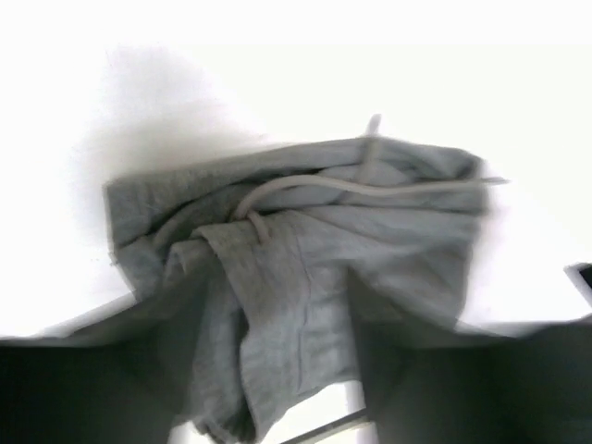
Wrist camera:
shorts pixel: <314, 259>
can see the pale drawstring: yes
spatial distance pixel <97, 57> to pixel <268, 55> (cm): 8
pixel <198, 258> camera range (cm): 20
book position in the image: not in frame
